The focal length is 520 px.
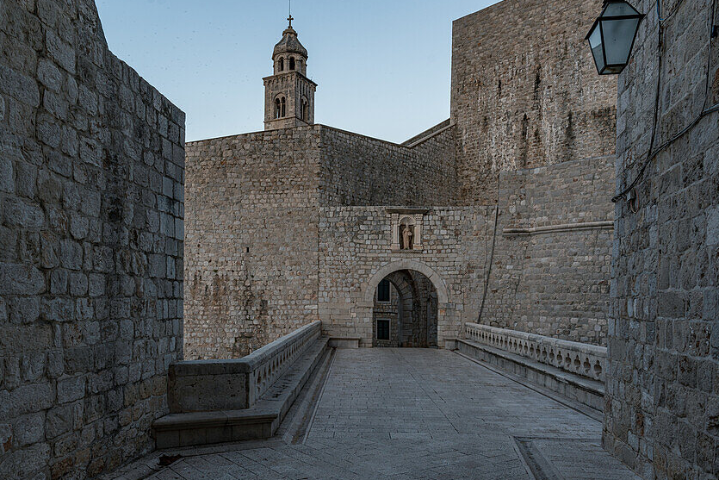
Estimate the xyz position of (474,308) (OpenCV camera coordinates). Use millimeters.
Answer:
(3476, 2071, 15513)

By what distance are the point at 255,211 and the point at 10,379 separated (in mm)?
14910

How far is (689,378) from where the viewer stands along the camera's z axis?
327 centimetres

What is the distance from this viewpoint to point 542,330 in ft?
45.0

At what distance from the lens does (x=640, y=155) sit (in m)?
4.26

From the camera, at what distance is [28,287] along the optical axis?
3464mm

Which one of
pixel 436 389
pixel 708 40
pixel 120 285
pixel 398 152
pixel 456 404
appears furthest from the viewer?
pixel 398 152

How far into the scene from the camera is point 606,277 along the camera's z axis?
41.4ft

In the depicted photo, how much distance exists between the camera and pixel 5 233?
3304mm

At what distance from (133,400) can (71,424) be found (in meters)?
0.75

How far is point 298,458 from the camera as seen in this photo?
4.53m

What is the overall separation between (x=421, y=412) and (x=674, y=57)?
183 inches

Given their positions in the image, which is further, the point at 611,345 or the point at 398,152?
the point at 398,152

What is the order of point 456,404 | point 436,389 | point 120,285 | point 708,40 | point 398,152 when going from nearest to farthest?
point 708,40, point 120,285, point 456,404, point 436,389, point 398,152

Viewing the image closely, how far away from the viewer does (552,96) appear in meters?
21.2

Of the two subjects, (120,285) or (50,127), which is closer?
(50,127)

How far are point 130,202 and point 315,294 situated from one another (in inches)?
477

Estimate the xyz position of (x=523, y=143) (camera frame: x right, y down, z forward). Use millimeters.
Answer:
(6987, -4096, 22027)

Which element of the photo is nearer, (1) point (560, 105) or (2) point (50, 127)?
(2) point (50, 127)

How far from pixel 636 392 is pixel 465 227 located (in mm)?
11796

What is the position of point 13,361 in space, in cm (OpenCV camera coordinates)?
(-209, 74, 330)

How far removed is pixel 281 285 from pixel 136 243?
1251 cm

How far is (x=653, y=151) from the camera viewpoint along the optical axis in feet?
12.9
